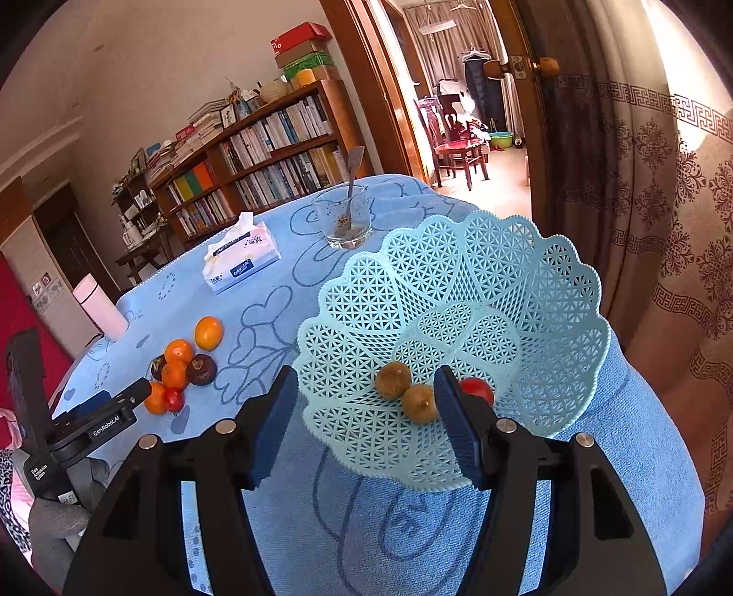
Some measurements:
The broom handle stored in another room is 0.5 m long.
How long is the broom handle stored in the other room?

0.5 m

Is the distance from the camera to the surface at (263,277) smaller than the distance from the camera to the surface at (284,482)? Answer yes or no.

No

Looking at this photo, is the light blue lattice basket at (526,284) farther from the camera than the surface at (341,330)? Answer yes or no.

No

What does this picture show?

A robot gripper is held over a table with a blue cloth, where a basket and some loose fruit sit in a room with a bookshelf and a curtain.

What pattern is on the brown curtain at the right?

It has flower-like motifs and bands of a Greek key design.

